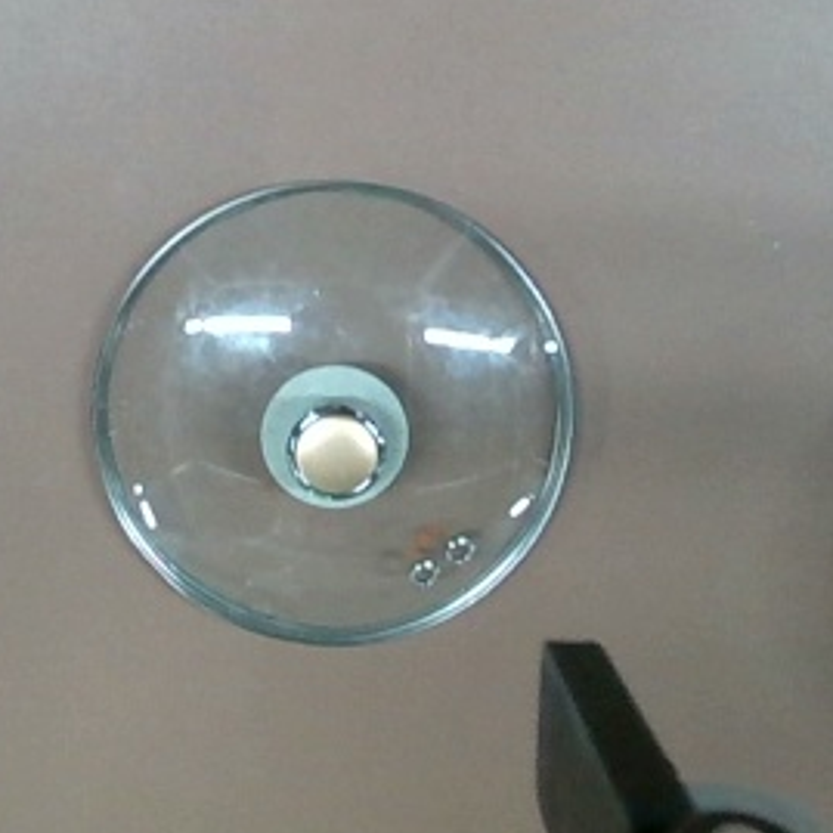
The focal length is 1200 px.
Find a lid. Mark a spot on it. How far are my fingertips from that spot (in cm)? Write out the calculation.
Where the fingertips would meet: pixel (188, 705), depth ≈ 16.4 cm
Lid: pixel (332, 376), depth ≈ 58.6 cm
Ahead = object depth - fingertip depth = 58.6 - 16.4 = 42.2 cm
Right of the fingertips ≈ 4.4 cm
Down from the fingertips ≈ -0.2 cm
Total distance = √(ahead² + right² + down²) = √(42.2² + 4.4² + (-0.2)²) = 42.4 cm
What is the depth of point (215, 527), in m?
0.618
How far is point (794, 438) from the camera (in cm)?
60.3
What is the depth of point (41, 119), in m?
0.593
